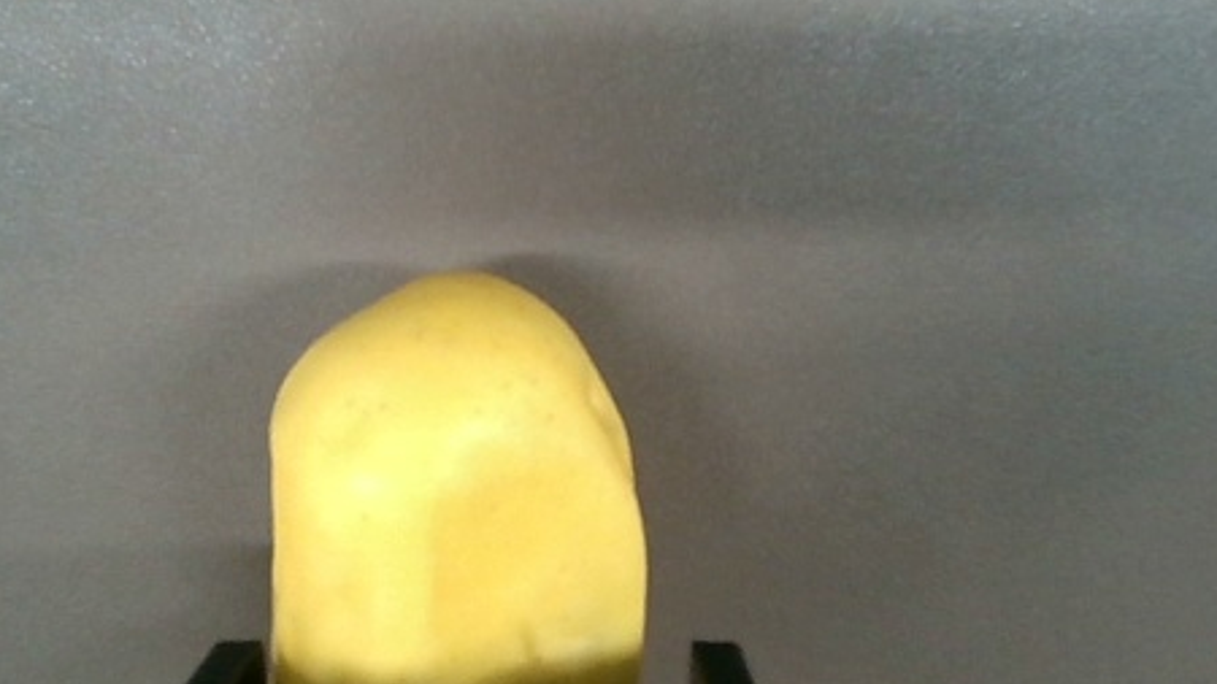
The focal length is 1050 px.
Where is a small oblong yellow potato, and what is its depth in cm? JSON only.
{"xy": [455, 501], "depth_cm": 13.3}
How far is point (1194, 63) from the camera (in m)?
0.163
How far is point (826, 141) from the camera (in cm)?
16.3
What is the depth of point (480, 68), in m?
0.157
